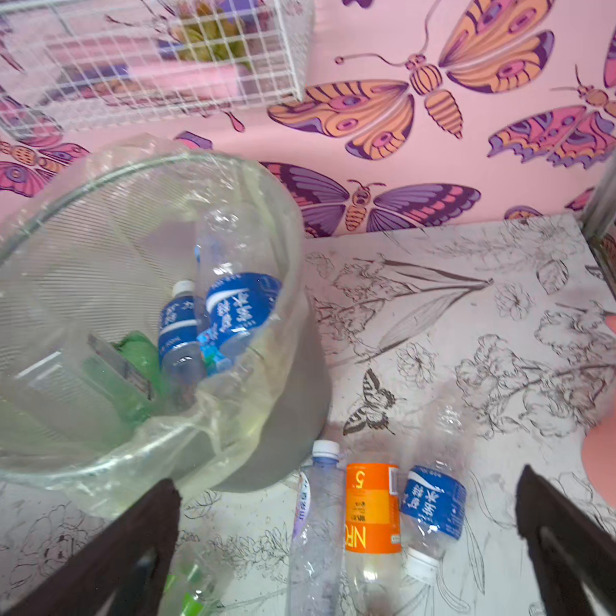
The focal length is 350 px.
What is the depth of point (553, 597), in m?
0.081
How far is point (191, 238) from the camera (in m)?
0.383
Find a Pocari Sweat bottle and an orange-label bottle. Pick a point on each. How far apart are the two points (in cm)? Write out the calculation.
Pocari Sweat bottle: at (433, 503), depth: about 34.5 cm
Orange-label bottle: at (371, 480), depth: about 36.2 cm
Offset across the image: about 6.2 cm
Depth offset = 36.2 - 34.5 = 1.7 cm
Distance = sqrt(offset across the image^2 + depth offset^2) = sqrt(6.2^2 + 1.7^2) = 6.4 cm
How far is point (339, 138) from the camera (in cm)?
50.0
